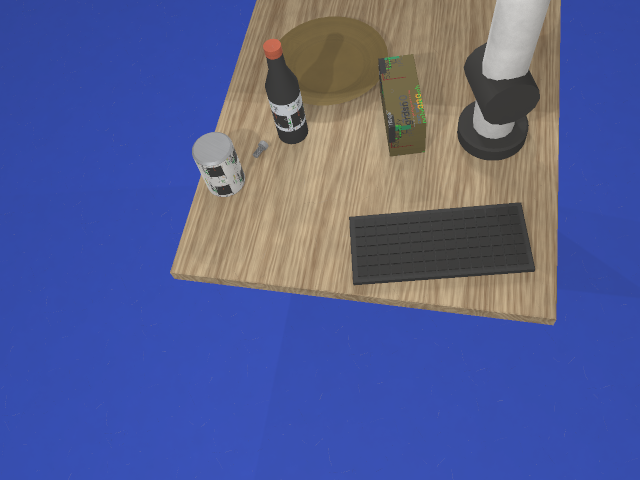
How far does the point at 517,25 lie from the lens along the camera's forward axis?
0.937 metres

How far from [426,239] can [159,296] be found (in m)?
1.329

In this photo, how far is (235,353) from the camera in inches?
81.34

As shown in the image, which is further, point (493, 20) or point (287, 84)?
point (287, 84)

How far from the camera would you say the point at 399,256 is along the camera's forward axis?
3.589 ft

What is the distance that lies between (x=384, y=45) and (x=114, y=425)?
55.75 inches

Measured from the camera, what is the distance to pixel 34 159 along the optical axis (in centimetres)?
255.5

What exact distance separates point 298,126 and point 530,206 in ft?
1.467

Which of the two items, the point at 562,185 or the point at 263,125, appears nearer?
the point at 263,125

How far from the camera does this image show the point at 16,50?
9.423 ft

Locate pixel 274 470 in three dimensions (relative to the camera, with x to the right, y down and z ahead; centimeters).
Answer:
(-13.3, 67.3, 187.9)

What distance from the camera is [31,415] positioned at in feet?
6.714

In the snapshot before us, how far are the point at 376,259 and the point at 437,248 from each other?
0.344 feet

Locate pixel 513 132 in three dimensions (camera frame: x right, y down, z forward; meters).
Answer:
(0.350, -0.195, 1.166)

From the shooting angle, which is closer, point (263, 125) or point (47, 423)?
point (263, 125)

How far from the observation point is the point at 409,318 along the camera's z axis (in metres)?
2.054

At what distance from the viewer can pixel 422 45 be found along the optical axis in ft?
4.395
